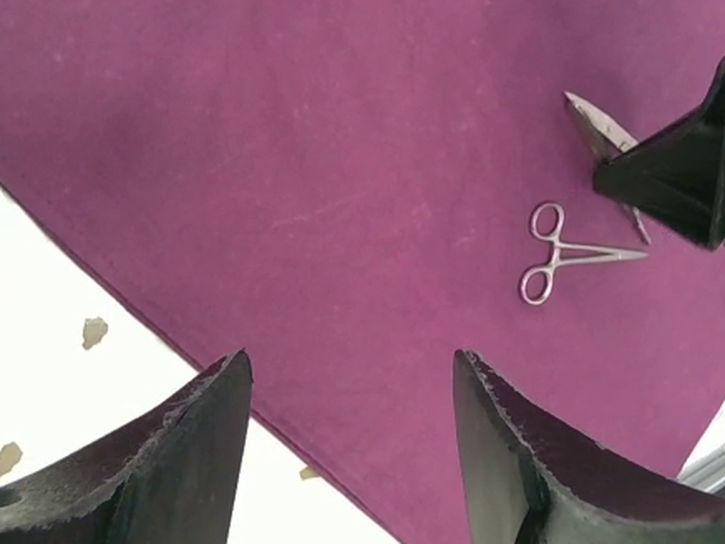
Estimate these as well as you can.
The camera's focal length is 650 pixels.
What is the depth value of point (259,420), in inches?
The camera is 10.6in from point (259,420).
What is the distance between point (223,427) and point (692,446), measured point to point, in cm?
Straight line: 53.2cm.
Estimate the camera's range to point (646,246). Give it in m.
Approximately 0.421m.
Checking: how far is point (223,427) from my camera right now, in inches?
Roughly 4.7in from the viewpoint.
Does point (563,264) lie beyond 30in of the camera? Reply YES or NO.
NO
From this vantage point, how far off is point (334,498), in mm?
Its depth is about 307mm.
